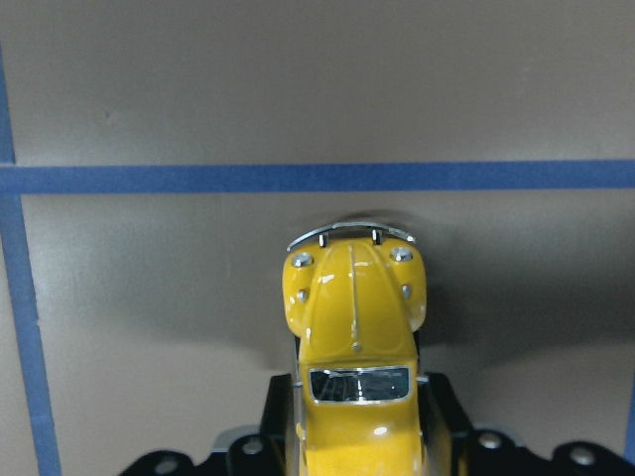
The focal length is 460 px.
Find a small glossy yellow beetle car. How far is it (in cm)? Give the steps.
Pixel: (352, 316)
Endpoints: (296, 349), (417, 349)
Span in the image = 417 - 296 = 121 px
Real span ~ 3.7 cm
Depth = focal length * real span / span in the image = 460 * 3.7 / 121 = 14.1 cm
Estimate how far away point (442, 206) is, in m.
0.166
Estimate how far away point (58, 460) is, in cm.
19.4
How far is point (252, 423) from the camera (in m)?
0.188
